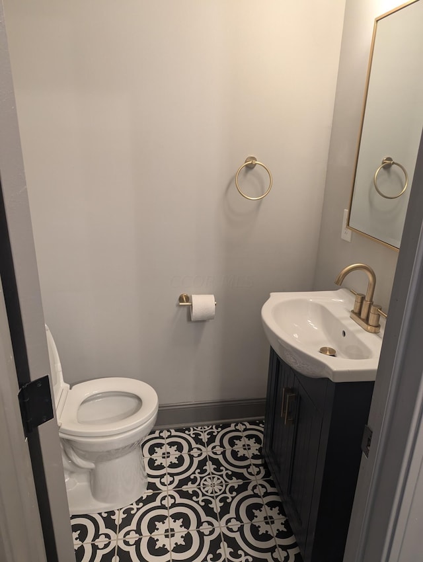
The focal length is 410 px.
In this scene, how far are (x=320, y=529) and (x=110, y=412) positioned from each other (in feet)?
3.42

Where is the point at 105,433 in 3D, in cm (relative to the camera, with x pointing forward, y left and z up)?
(164, 43, -61)

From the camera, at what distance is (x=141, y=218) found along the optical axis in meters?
1.91

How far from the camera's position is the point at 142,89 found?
1.75 metres

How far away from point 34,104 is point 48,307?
91cm

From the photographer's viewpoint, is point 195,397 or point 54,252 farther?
point 195,397

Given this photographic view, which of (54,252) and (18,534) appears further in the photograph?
(54,252)

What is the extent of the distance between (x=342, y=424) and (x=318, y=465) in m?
0.20

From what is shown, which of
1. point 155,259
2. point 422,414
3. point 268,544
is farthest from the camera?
point 155,259

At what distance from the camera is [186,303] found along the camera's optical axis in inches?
80.9

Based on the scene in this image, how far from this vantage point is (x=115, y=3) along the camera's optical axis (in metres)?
1.64

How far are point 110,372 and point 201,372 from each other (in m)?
0.48

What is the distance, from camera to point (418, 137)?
1.33m

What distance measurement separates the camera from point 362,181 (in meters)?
1.67

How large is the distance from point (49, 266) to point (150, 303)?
51cm

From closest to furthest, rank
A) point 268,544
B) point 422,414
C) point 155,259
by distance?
point 422,414, point 268,544, point 155,259

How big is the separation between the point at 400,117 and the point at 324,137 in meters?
0.54

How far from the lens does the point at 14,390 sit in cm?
72

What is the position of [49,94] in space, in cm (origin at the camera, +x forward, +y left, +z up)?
(169, 67, 78)

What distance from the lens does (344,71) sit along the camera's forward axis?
1789mm

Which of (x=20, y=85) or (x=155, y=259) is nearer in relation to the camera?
(x=20, y=85)

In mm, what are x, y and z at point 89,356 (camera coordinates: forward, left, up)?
(2094, 628, -390)

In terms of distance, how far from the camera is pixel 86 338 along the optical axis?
206cm
